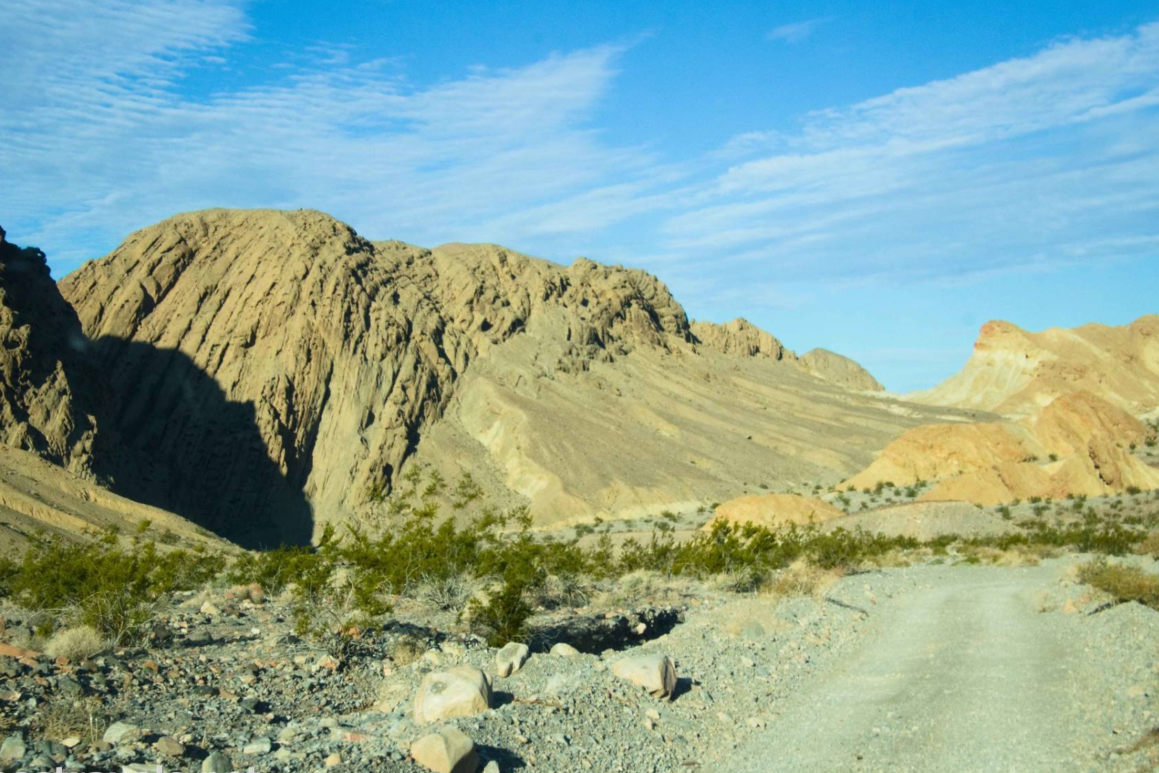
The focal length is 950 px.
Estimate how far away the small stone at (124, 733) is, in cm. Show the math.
Edge pixels: (102, 737), (141, 732)
True size ≈ 37.0 cm
Apparent size = √((141 − 102)² + (737 − 732)²) = 39 px
Depth = focal length × true size ÷ apparent size = 950 × 37.0 ÷ 39 = 901.3 cm
